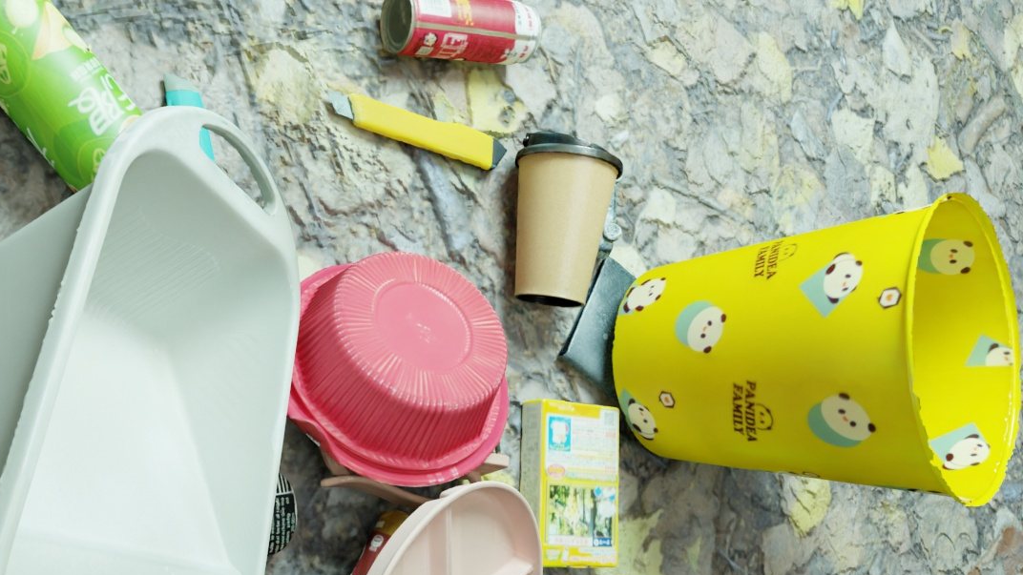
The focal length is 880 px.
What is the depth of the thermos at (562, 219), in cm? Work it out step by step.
Edge pixels: (574, 137), (529, 302)
True size parallel to the image plane ≈ 14.8 cm
Size in the image = √((574 - 529)² + (302 - 137)²) = 171 px
Depth = focal length · true size / size in the image = 880 · 14.8 / 171 = 76.2 cm
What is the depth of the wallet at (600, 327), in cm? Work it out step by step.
Edge pixels: (607, 256), (587, 379)
True size parallel to the image plane ≈ 11.6 cm
Size in the image = √((607 - 587)² + (379 - 256)²) = 125 px
Depth = focal length · true size / size in the image = 880 · 11.6 / 125 = 81.7 cm
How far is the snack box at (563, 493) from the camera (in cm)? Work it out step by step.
Edge pixels: (566, 401), (566, 567)
True size parallel to the image plane ≈ 14.3 cm
Size in the image = 567 - 401 = 166 px
Depth = focal length · true size / size in the image = 880 · 14.3 / 166 = 75.8 cm
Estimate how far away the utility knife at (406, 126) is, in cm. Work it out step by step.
Edge pixels: (328, 98), (503, 156)
True size parallel to the image plane ≈ 15.4 cm
Size in the image = √((503 - 328)² + (156 - 98)²) = 184 px
Depth = focal length · true size / size in the image = 880 · 15.4 / 184 = 73.7 cm
